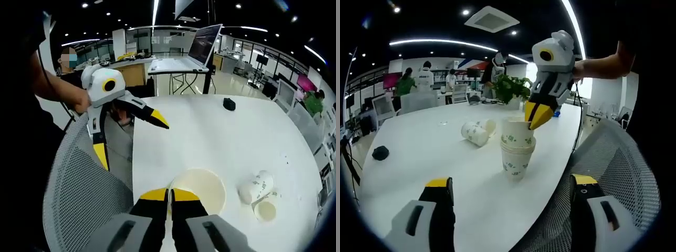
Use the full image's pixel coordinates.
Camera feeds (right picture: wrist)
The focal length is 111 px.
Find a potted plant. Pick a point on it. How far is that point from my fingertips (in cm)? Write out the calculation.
Where the fingertips would meet: pixel (508, 168), depth ≈ 12.4 cm
Potted plant: pixel (510, 89), depth ≈ 83.1 cm
Forward = object depth - fingertip depth = 83.1 - 12.4 = 70.7 cm
Right of the fingertips ≈ 0.6 cm
Down from the fingertips ≈ -33.3 cm
Total distance = √(forward² + right² + down²) = √(70.7² + 0.6² + (-33.3)²) = 78.2 cm
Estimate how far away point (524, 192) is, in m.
0.20
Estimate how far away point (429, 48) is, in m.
2.79
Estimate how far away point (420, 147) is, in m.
0.30
